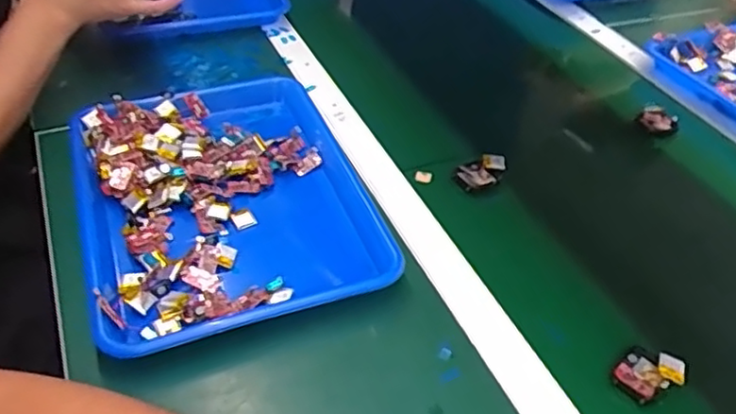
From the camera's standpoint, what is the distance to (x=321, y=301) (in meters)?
0.510

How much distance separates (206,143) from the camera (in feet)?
2.112

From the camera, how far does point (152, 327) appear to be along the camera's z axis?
0.506 m

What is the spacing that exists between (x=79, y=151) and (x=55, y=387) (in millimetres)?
301

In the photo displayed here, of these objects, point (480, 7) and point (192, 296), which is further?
point (480, 7)

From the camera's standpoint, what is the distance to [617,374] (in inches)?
19.34

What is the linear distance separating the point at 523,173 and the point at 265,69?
89.8 cm

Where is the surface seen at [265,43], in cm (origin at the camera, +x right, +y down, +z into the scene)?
(-13.2, -20.9, 83.4)

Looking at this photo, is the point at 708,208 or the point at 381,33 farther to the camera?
the point at 381,33

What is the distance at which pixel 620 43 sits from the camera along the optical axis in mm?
898

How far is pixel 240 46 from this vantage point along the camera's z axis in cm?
82.1

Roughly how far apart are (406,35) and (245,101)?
0.912 m

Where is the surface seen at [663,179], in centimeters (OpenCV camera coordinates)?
(59.6, -5.6, 130.6)

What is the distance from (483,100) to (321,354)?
1.124 m

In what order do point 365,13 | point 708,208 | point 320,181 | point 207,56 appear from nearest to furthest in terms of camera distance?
1. point 320,181
2. point 207,56
3. point 708,208
4. point 365,13

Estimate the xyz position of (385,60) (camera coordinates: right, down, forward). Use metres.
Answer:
(0.043, -0.363, 1.612)

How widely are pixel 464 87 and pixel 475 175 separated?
92.8 centimetres

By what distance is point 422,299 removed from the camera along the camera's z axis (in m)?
0.529

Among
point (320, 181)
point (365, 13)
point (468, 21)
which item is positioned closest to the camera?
point (320, 181)

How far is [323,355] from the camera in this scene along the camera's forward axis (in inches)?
19.87

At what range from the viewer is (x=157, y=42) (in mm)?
818

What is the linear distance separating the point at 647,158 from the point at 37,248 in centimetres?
111.9

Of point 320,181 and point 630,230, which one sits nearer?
point 320,181
